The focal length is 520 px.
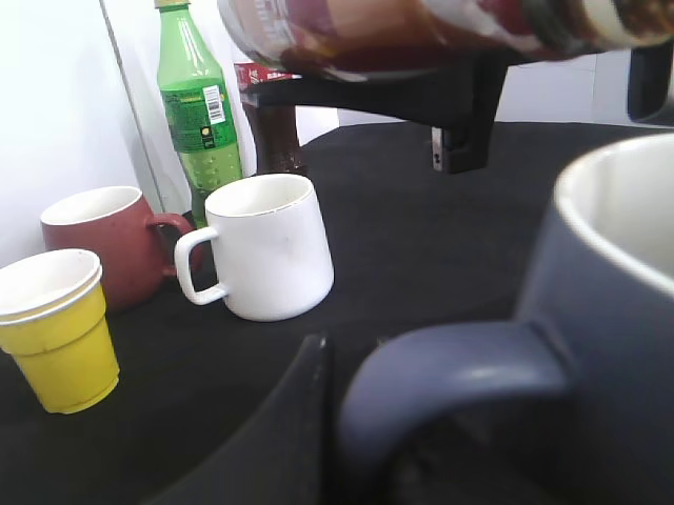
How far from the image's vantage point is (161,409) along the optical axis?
311 millimetres

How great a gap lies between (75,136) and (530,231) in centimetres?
42.4

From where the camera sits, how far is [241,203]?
417 millimetres

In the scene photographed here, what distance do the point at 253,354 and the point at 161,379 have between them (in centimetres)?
6.0

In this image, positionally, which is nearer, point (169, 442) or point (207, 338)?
point (169, 442)

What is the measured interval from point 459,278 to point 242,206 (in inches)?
7.09

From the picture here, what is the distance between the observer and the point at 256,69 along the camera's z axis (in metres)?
0.56

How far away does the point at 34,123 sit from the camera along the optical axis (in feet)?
1.49

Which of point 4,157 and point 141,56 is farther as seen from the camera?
point 141,56

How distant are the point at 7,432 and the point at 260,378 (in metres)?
0.15

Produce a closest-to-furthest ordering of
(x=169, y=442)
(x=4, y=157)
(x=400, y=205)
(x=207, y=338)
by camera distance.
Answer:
1. (x=169, y=442)
2. (x=207, y=338)
3. (x=4, y=157)
4. (x=400, y=205)

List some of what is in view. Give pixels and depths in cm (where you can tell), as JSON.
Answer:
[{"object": "white mug", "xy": [268, 248], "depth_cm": 36.2}, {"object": "handle", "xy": [453, 368]}, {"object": "bottle", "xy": [421, 32]}]

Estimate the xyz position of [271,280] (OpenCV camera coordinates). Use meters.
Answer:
(-0.047, 0.032, 0.369)

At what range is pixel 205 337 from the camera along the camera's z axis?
1.222 ft

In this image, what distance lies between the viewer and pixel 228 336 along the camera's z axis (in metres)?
0.37

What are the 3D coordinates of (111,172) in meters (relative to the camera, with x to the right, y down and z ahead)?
(-0.228, -0.064, 0.526)

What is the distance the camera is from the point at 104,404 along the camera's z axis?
322mm

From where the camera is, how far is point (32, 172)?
457mm
